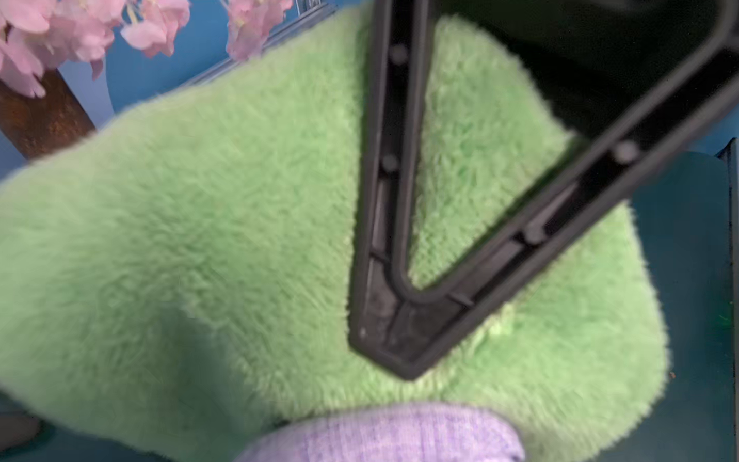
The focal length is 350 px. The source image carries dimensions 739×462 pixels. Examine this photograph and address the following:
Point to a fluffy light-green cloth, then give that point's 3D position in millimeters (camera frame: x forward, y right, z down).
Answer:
(180, 258), at (62, -34, 5)

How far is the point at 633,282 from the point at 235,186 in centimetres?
7.4

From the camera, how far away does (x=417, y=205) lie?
64 mm

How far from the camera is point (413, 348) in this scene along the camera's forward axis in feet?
0.20

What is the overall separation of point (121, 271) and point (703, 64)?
0.324 ft

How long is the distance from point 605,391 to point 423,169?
5.3cm

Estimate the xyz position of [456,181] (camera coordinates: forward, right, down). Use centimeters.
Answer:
(6.3, 1.6, -0.8)

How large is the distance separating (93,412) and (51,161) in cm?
4.8

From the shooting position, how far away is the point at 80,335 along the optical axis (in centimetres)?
6.4

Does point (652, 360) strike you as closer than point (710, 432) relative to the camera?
Yes

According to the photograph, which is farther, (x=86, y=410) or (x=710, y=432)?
(x=710, y=432)

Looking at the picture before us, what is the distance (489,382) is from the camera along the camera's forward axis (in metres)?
0.06

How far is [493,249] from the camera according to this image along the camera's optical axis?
0.06 metres

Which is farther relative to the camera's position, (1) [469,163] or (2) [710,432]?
(2) [710,432]

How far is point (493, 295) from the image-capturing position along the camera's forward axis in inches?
2.36

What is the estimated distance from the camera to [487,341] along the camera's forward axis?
64 mm

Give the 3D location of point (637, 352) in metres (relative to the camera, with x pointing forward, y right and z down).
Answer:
(0.064, 0.051, 0.022)

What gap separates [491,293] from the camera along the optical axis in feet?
0.20
